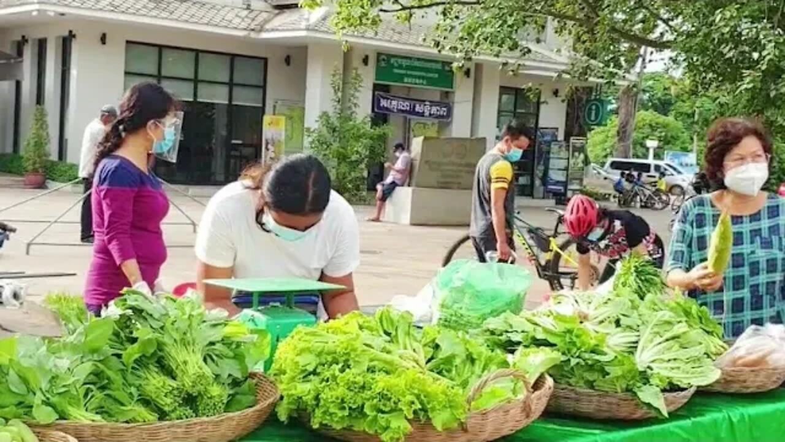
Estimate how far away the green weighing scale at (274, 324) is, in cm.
285.4
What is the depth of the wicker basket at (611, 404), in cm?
253.7
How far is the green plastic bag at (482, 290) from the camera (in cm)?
326.4
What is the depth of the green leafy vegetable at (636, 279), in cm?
350.8
